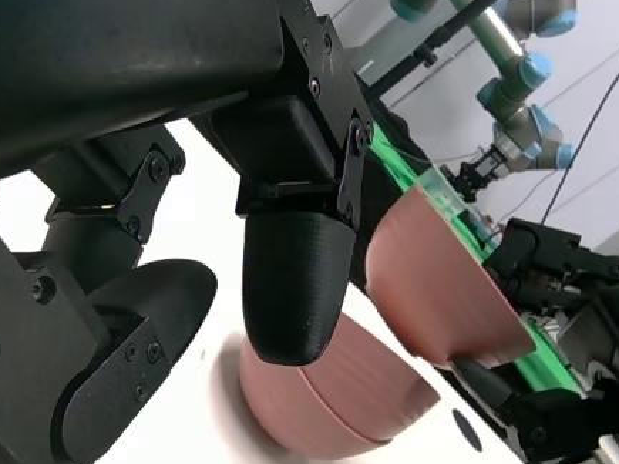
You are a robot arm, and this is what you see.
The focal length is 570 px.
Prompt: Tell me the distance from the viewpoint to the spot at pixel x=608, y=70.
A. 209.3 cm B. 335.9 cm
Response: A

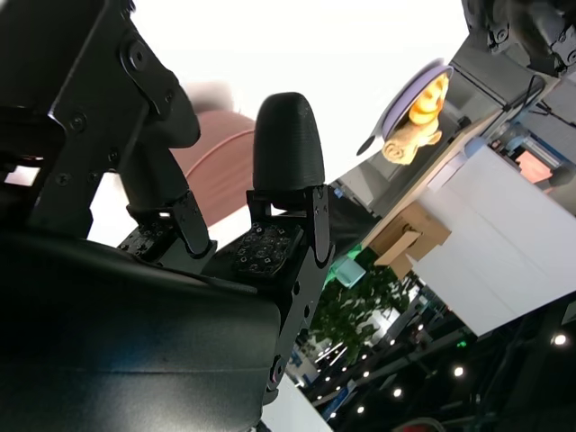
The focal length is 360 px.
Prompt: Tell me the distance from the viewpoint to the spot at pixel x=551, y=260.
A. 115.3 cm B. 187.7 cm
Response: B

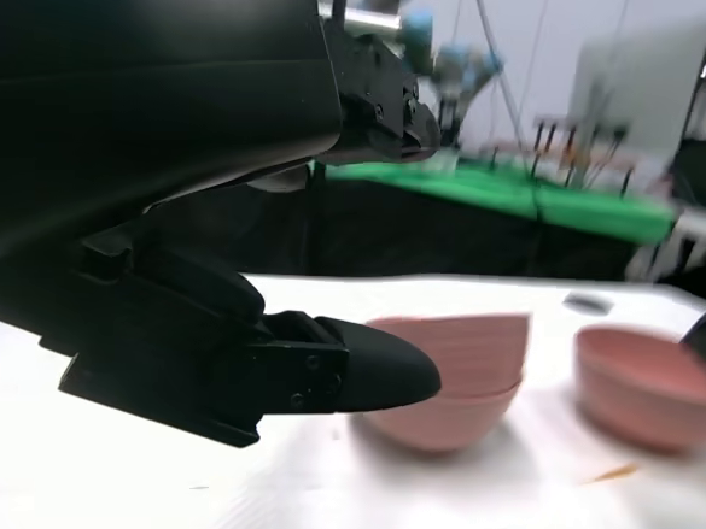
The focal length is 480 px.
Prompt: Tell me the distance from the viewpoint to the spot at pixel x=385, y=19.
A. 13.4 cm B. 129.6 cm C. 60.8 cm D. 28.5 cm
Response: B

